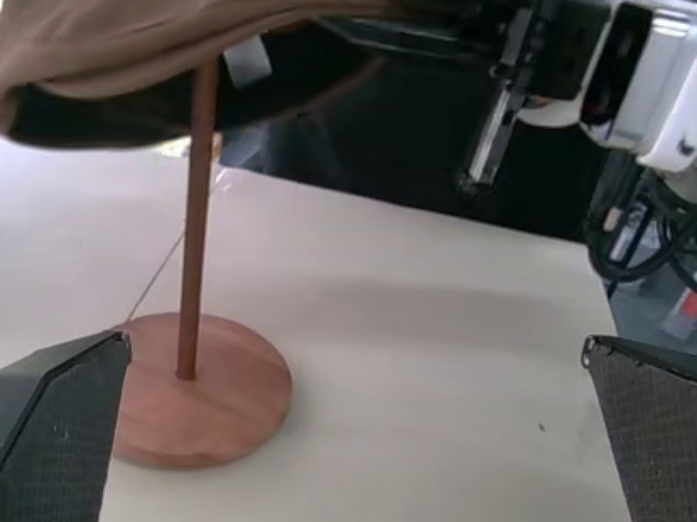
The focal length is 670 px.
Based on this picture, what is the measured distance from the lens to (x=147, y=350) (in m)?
0.431

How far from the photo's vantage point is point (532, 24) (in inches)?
10.74

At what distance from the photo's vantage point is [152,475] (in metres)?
0.363

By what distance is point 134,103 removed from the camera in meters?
0.314

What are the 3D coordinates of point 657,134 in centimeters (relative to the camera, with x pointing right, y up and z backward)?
(12.4, 5.1, -28.2)

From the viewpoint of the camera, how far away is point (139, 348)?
1.413 ft

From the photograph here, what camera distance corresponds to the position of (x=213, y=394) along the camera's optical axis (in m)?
0.410

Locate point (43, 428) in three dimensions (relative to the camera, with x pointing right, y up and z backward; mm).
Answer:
(-33, -18, -68)

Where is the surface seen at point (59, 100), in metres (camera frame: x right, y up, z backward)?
(-0.134, 0.074, -0.305)

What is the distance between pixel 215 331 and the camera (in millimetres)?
460

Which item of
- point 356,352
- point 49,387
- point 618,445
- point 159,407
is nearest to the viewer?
point 49,387

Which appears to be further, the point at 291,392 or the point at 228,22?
the point at 291,392

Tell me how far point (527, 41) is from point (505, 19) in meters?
0.013

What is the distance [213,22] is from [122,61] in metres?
0.041

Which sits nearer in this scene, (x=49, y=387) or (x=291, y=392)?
(x=49, y=387)

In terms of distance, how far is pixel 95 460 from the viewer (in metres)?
0.084

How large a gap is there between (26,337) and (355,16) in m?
0.310

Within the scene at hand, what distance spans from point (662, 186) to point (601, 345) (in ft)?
0.980

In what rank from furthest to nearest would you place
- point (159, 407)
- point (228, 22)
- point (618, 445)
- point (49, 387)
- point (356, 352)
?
point (356, 352)
point (159, 407)
point (228, 22)
point (618, 445)
point (49, 387)

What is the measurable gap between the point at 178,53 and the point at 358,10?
2.91 inches

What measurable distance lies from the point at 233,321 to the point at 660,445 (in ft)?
1.344

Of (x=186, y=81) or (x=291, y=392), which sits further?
(x=291, y=392)

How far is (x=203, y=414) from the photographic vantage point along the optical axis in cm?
39.5
